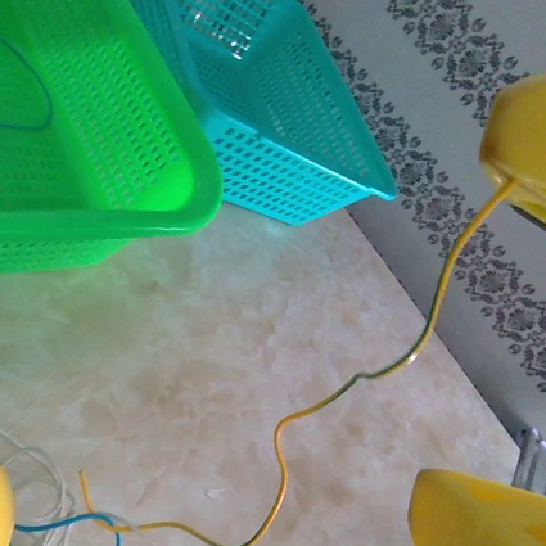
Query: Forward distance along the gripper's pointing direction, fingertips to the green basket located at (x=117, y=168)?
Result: 30.7 cm
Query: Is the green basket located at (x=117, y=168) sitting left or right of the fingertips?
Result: Left
